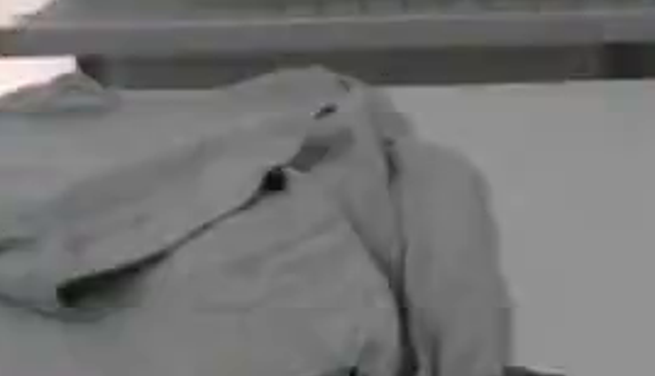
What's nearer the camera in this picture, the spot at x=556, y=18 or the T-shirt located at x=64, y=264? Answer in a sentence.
The T-shirt located at x=64, y=264 is closest.
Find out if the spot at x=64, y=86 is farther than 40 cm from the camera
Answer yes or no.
yes
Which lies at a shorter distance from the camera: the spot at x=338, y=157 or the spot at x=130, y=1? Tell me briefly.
The spot at x=338, y=157, it seems.
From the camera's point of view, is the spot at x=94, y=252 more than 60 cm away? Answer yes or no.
no
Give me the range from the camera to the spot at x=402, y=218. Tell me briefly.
32.8 cm, roughly.
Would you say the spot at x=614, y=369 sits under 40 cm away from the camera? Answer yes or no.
yes
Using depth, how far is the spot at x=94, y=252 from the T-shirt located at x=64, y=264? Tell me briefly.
Close to 1.2 cm.
